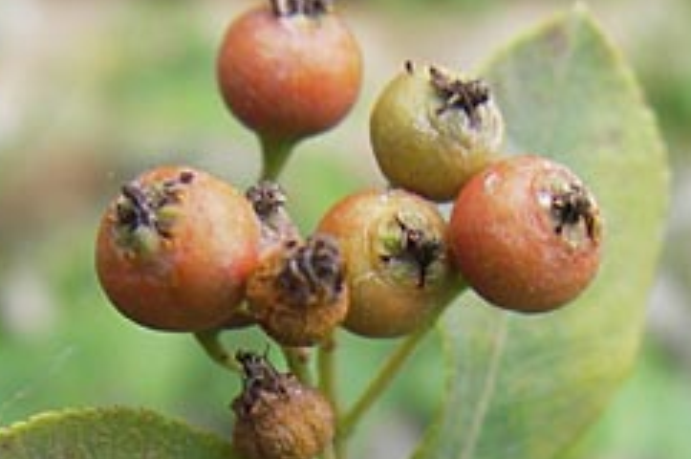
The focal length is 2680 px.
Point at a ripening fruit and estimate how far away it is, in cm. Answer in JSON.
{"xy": [288, 61], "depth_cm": 18.1}
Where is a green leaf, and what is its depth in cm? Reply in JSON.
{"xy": [534, 354], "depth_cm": 20.0}
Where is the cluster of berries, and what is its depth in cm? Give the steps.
Location: (362, 236)
Edges: (98, 271), (563, 167)
Size in the image = sqrt((563 - 98)^2 + (271 - 167)^2) = 476 px
Actual size: about 3.0 cm
Distance = focal length * actual size / size in the image = 2680 * 3.0 / 476 = 16.9 cm
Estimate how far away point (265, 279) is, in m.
0.163
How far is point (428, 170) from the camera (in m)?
0.174
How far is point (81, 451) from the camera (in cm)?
16.6
